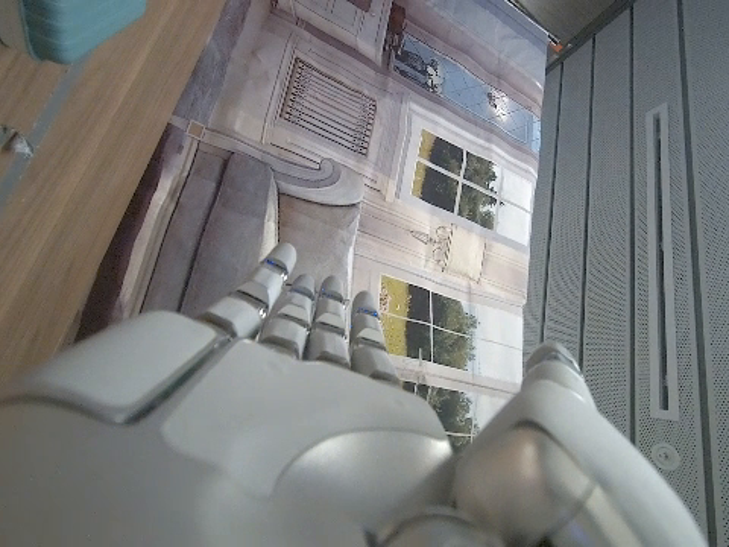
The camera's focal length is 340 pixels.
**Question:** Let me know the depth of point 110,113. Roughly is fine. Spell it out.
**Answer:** Forty centimetres

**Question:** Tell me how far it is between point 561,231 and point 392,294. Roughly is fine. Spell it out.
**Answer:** One hundred six centimetres

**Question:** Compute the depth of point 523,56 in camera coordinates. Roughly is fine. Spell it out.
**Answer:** Eighty-eight centimetres

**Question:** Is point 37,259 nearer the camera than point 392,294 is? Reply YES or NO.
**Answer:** YES

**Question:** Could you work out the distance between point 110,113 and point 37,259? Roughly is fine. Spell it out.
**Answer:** Sixteen centimetres

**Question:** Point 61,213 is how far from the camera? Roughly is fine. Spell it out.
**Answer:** Thirty-seven centimetres

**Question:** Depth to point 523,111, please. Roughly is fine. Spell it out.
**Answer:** Eighty-six centimetres

